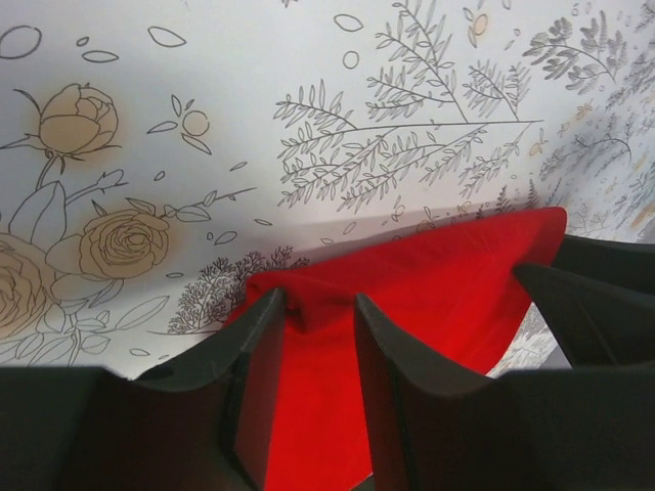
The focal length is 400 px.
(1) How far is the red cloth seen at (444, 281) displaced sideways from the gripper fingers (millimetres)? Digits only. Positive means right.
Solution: +68
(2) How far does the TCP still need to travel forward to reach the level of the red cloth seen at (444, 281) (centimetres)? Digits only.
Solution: 4.2
